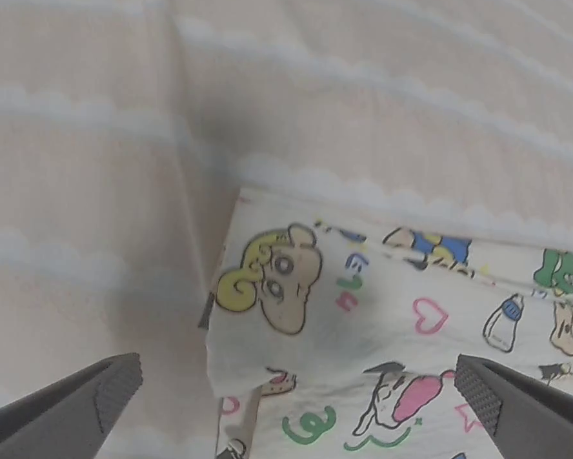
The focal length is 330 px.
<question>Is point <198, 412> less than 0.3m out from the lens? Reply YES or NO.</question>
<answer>YES</answer>
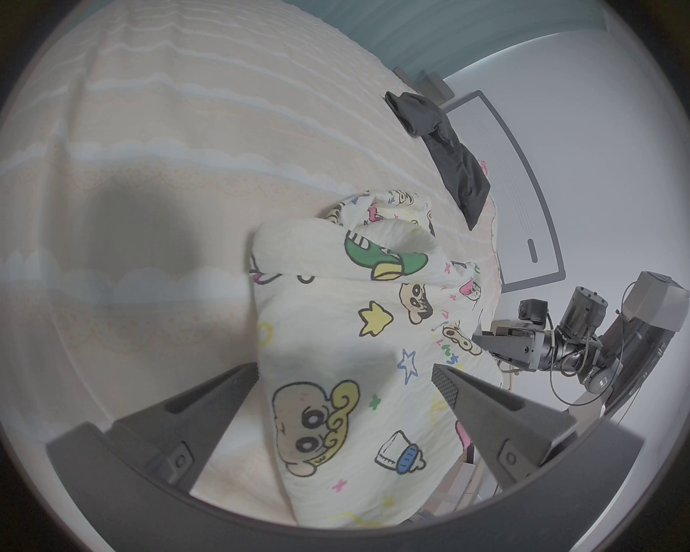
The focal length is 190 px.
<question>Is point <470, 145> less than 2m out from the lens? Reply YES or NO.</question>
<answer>YES</answer>
